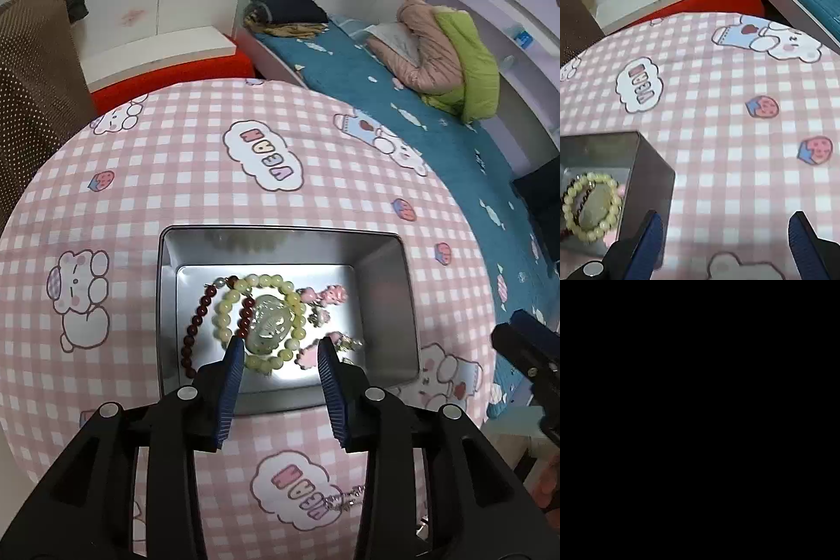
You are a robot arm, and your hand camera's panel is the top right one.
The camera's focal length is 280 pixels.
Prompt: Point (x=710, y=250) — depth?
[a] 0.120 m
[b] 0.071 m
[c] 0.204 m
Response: c

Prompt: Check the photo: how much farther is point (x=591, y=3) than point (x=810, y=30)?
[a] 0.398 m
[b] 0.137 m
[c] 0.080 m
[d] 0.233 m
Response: a

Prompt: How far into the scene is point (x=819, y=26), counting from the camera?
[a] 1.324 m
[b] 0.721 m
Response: b

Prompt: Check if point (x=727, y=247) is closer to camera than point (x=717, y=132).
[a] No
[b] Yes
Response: b

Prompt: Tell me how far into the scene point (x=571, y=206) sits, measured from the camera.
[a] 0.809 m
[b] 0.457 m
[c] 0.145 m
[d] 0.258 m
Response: d

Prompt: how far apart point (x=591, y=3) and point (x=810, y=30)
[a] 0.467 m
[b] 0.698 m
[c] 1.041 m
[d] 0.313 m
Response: c

